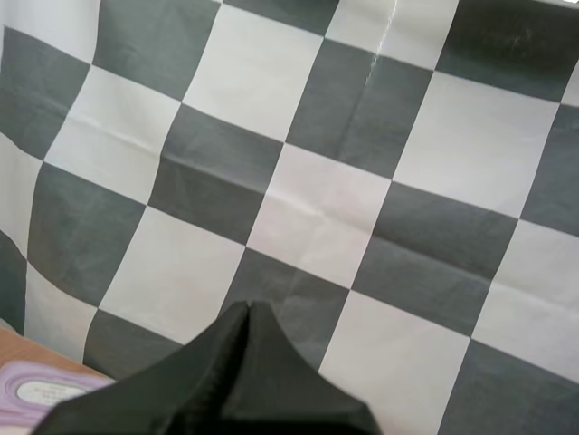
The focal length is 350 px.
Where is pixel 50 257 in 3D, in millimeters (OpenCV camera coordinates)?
(-339, 52, 488)

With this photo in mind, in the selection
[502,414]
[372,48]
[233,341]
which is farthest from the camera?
[372,48]

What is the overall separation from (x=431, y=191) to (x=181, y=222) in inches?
13.15

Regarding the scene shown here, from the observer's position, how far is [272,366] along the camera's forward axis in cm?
7.3

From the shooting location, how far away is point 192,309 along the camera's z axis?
18.84 inches

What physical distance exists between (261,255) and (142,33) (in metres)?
0.352

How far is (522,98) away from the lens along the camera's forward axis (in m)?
0.427

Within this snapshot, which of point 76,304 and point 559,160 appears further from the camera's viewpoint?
point 76,304

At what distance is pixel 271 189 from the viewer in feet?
1.564

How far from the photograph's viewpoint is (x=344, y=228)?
46.2 cm

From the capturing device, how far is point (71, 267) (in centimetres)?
48.3

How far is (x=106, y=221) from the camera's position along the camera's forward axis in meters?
0.487

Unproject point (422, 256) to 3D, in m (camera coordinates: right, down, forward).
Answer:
(0.164, 0.045, 0.437)

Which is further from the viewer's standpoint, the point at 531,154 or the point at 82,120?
the point at 82,120

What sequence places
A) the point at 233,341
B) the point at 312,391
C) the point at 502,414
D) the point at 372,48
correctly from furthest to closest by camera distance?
the point at 372,48 > the point at 502,414 > the point at 233,341 > the point at 312,391

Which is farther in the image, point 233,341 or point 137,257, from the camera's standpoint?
point 137,257

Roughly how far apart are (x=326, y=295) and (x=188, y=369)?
1.328 ft

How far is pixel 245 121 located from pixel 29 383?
0.374m

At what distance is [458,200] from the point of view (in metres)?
0.431

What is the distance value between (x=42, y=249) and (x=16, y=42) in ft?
0.980

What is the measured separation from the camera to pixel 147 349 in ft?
1.539

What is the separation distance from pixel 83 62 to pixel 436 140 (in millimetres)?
496

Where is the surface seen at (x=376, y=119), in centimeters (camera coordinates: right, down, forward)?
(11.2, -13.3, 45.9)
